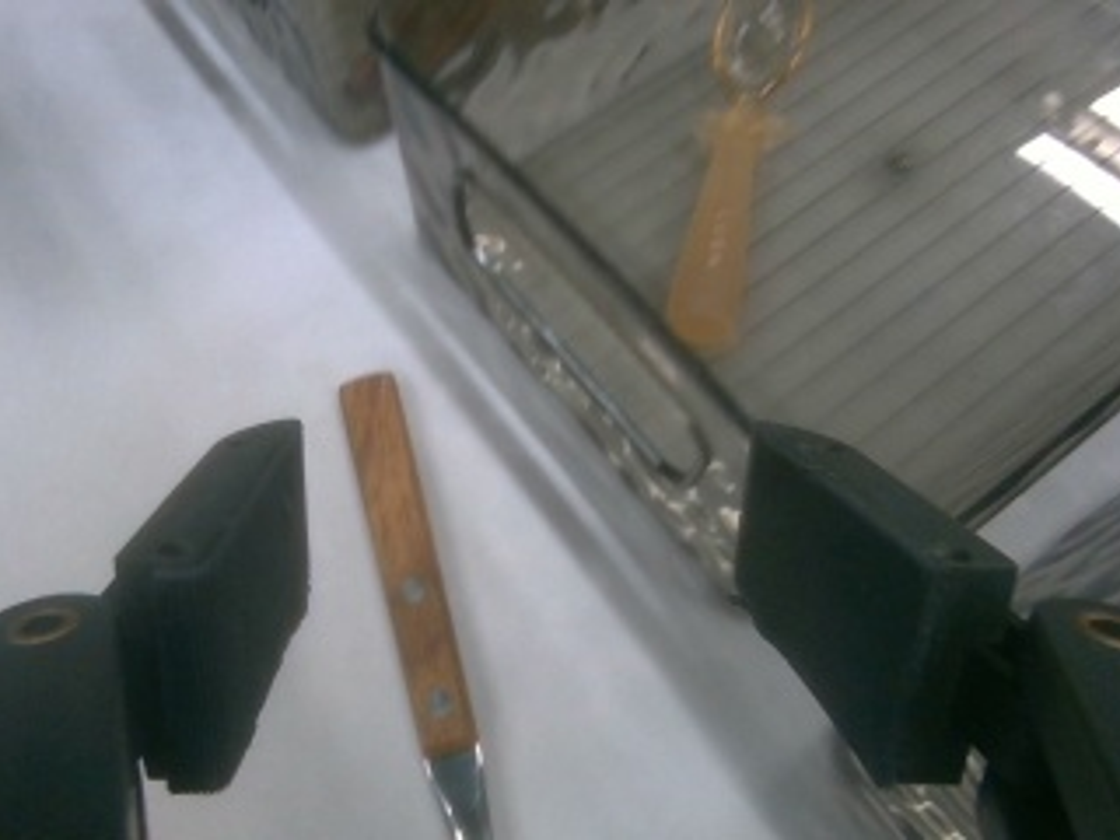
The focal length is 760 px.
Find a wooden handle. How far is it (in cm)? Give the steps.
Pixel: (369, 393)
Endpoints: (366, 380), (451, 752)
Size in pixels = √((451 - 366)² + (752 - 380)²) = 382 px
Actual size ≈ 9.6 cm
Depth = focal length × actual size / size in pixels = 760 × 9.6 / 382 = 19.1 cm
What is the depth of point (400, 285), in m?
0.230
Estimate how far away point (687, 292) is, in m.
0.204
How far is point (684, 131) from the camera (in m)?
0.238
